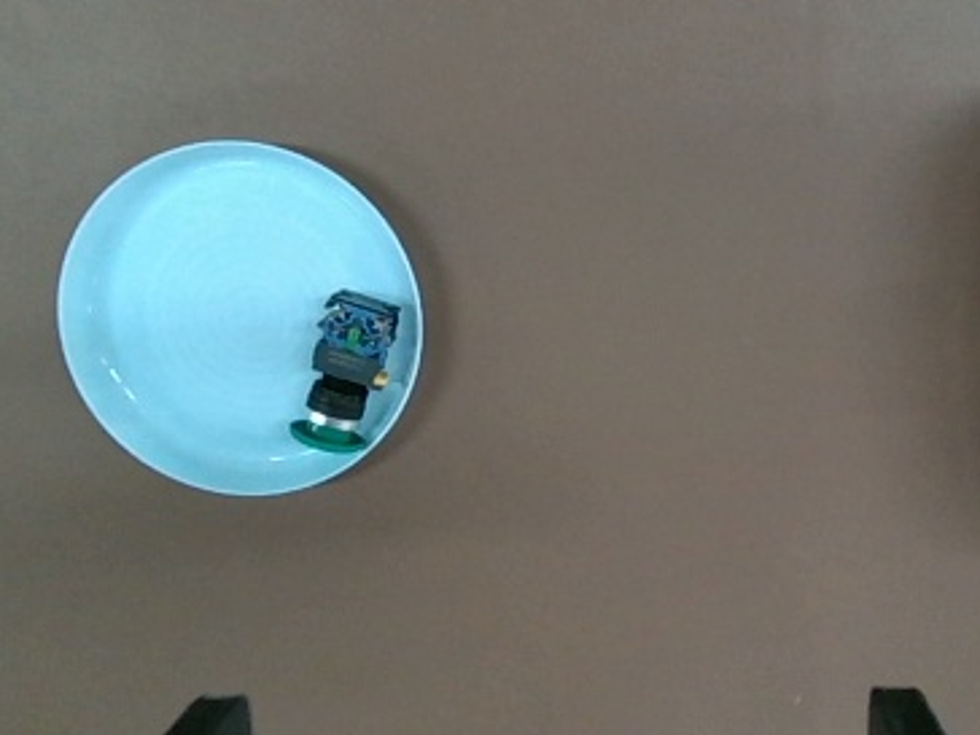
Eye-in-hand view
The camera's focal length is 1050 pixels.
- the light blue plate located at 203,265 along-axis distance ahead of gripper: 38.0 centimeters
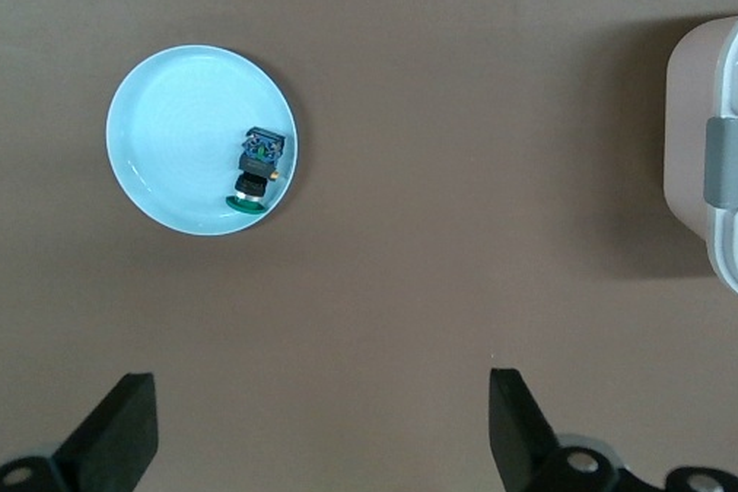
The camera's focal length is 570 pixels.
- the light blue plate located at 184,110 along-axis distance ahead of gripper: 39.1 centimeters
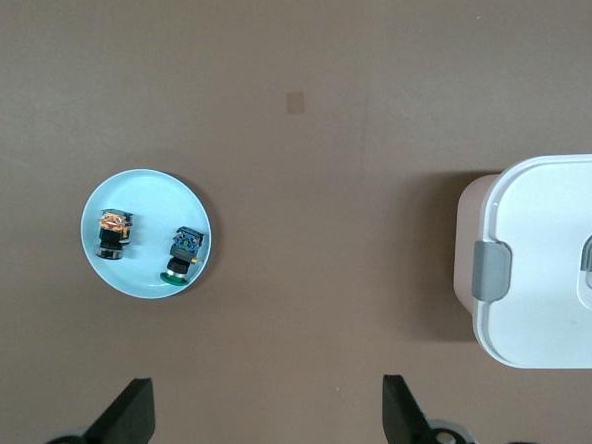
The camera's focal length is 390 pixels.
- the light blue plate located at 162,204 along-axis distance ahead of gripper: 39.0 centimeters
